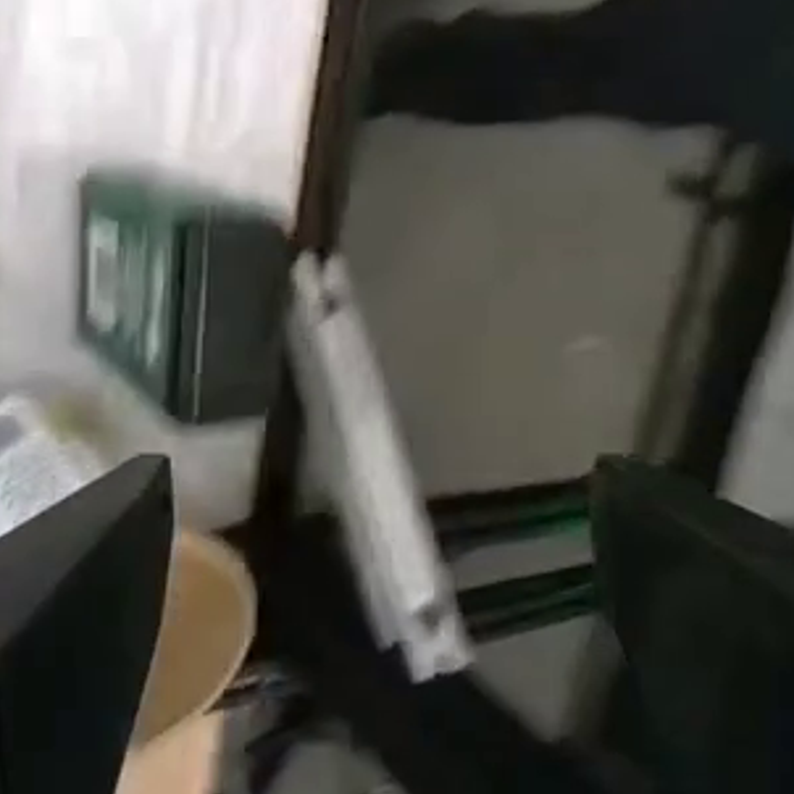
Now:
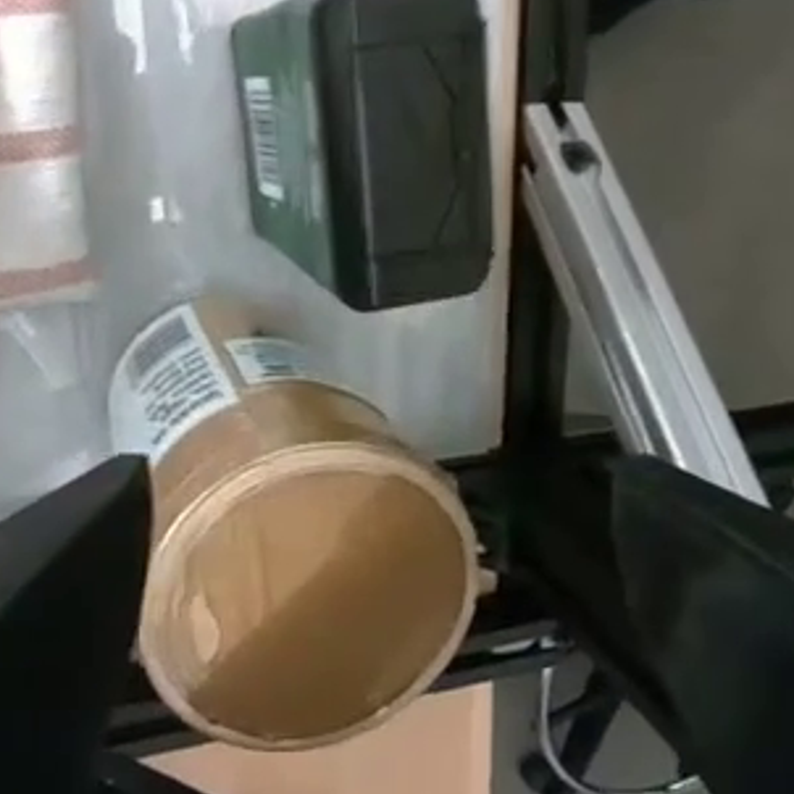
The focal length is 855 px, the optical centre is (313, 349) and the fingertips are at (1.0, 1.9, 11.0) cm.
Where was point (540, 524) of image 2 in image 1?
[278, 585]
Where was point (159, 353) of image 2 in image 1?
[0, 443]
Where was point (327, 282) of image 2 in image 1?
[156, 398]
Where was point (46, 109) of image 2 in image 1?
out of view
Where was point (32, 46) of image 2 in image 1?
out of view
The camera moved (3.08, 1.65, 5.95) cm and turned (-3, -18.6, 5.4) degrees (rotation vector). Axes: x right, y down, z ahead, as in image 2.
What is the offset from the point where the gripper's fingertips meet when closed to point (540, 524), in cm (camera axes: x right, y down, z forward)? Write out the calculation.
Same point in image 1: (278, 585)
Lens distortion: small
Without the rotation = (278, 585) rotated by (3, 18.6, -5.4) degrees = (582, 535)
Shift in x = 582 - 540 = 42 px
Pixels from centre = 582 - 313 = 269 px
Depth = (focal length * move right - pixels from centre * move ahead) / shift = (855 * 3.08 - 269 * 5.95) / 42 = (2633.4 - 1600.55) / 42 = 1032.85 / 42 = 24.6 cm
Right of the camera = (x - centre x) * depth / focal length = (540 - 313) * 24.6 / 855 = 6.5 cm
Down from the camera = (y - centre y) * depth / focal length = (524 - 349) * 24.6 / 855 = 5.0 cm
From the fingertips = (right, down, depth) - fingertips = (6.5, 5.0, 24.6) - (1.0, 1.9, 11.0) = (5.5, 3.1, 13.6) cm
Is that point where the fingertips would close? no
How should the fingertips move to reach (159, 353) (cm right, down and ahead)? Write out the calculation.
Same point in image 1: (0, 443)
Lens distortion: small
Without the rotation = (0, 443) rotated by (3, 18.6, -5.4) degrees = (298, 408)
Shift in x = 298 - 159 = 139 px
Pixels from centre = 298 - 313 = -15 px
Depth = (focal length * move right - pixels from centre * move ahead) / shift = (855 * 3.08 - (-15) * 5.95) / 139 = (2633.4 - (-89.25)) / 139 = 2722.65 / 139 = 19.6 cm
Right of the camera = (x - centre x) * depth / focal length = (159 - 313) * 19.6 / 855 = -3.5 cm
Down from the camera = (y - centre y) * depth / focal length = (353 - 349) * 19.6 / 855 = 0.1 cm
From the fingertips = (right, down, depth) - fingertips = (-3.5, 0.1, 19.6) - (1.0, 1.9, 11.0) = (-4.5, -1.8, 8.6) cm
Is that point where the fingertips would close? no
